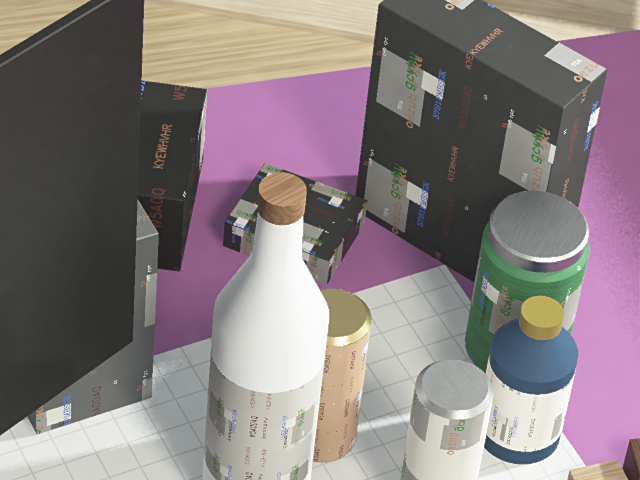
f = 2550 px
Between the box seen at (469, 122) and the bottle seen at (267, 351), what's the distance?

1.0 feet.

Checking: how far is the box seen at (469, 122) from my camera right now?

6.1 feet.

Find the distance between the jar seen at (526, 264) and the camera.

5.9 feet.

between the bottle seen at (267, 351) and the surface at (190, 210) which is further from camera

The surface at (190, 210).

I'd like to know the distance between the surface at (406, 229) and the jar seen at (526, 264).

0.6 feet.

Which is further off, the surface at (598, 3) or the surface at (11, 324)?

The surface at (598, 3).

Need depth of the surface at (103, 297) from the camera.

5.5 feet.

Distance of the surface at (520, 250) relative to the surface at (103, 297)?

1.0 feet.

